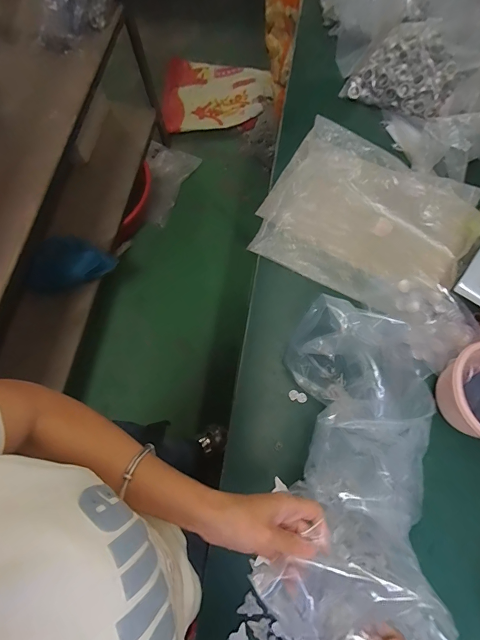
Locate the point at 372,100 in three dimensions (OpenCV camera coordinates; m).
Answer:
(0.273, -0.452, 0.750)

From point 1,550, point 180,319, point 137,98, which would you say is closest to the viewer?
point 1,550

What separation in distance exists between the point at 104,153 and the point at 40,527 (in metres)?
1.323

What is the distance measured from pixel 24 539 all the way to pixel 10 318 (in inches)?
41.86

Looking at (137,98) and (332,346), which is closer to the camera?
(332,346)

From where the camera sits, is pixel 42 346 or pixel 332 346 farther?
pixel 42 346

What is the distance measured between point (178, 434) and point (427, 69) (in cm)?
117.4

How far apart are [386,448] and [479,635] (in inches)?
11.73

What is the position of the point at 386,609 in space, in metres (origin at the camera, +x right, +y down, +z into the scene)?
(0.122, 0.240, 0.303)

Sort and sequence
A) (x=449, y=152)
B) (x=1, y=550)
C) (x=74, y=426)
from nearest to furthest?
(x=1, y=550) → (x=74, y=426) → (x=449, y=152)

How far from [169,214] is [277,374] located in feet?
3.413

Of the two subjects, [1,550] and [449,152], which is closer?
[1,550]

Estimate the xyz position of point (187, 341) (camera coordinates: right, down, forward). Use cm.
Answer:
(-19.9, 8.0, 137.3)

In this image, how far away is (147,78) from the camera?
1263 millimetres

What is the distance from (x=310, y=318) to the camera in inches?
22.86

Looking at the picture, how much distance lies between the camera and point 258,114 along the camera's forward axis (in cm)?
151.6

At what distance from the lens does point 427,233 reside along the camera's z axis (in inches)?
25.98

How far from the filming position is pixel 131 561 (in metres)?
0.220

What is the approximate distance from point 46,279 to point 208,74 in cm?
120.0

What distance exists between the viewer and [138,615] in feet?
0.693

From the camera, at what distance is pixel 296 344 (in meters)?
0.594

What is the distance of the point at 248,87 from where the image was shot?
1531 millimetres

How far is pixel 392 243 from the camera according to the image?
669mm
